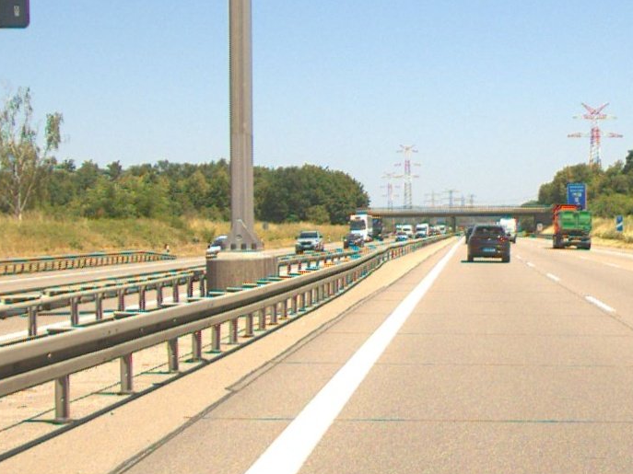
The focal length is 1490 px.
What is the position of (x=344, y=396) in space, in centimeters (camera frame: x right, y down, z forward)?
(26, 139, 1371)

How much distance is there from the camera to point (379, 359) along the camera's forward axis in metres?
17.4

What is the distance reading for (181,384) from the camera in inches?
582

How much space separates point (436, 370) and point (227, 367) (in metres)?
2.29

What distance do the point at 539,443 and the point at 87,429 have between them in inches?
135

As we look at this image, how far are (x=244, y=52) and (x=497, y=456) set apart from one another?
1806 cm

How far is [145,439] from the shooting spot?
10928 mm

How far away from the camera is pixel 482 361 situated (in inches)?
669

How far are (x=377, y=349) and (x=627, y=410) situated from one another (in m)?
6.82

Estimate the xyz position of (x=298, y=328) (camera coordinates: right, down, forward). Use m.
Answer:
(-0.25, 1.33, 23.04)

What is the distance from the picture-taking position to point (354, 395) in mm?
13701

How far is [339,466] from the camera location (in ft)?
31.9

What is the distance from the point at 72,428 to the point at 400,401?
10.1 feet

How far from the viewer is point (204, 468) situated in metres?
9.57

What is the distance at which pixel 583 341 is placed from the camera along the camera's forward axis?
20.0m

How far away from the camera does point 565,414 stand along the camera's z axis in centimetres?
1215

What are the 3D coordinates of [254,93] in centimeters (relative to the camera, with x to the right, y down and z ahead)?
(-112, -253, 2783)
